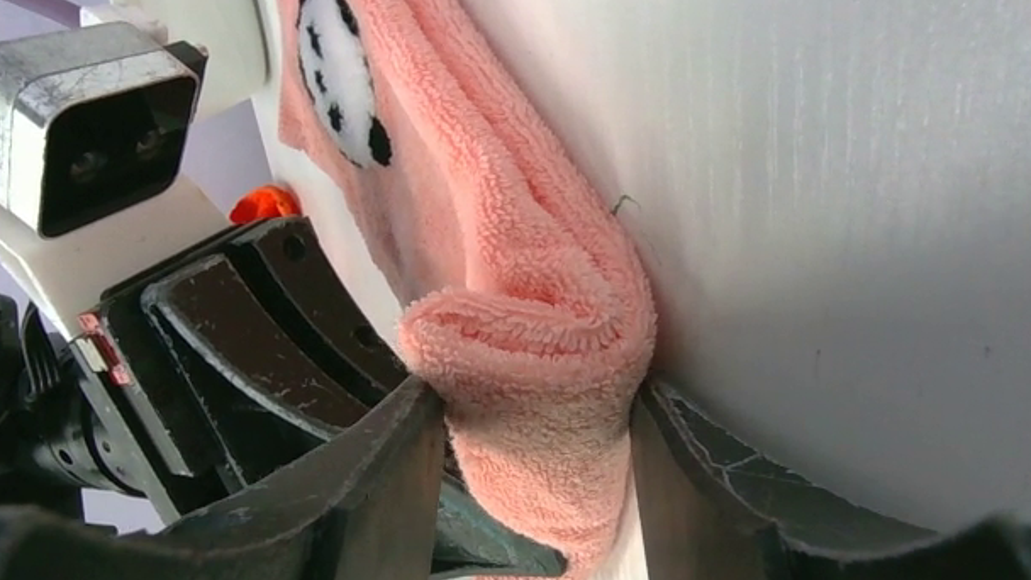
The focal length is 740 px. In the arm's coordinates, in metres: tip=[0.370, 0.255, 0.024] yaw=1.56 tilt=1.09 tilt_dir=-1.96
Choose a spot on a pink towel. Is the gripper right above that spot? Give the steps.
Pink towel: pixel (540, 312)
Spot straight below the gripper: (615, 352)
Error right in the image ≈ 0.006 m, after correcting for the viewing angle (in raw pixels, the point is left of the landing spot)
Error up in the image ≈ 0.020 m
Image right, in the arm's axes = (cos(yaw), sin(yaw)) = (cos(1.56), sin(1.56)) = (0.011, 1.000)
Image up, in the arm's axes = (-sin(yaw), cos(yaw)) = (-1.000, 0.011)
Move = error right * image right + error up * image up = 0.006 * (0.011, 1.000) + 0.020 * (-1.000, 0.011) = (-0.020, 0.006) m
New position = tip + move = (0.370, 0.255) + (-0.020, 0.006) = (0.350, 0.261) m
Length of the move = sqrt((-0.020)^2 + 0.006^2) = 0.021 m
Lined up (within 0.02 m)? 0.021 >= 0.02, so no
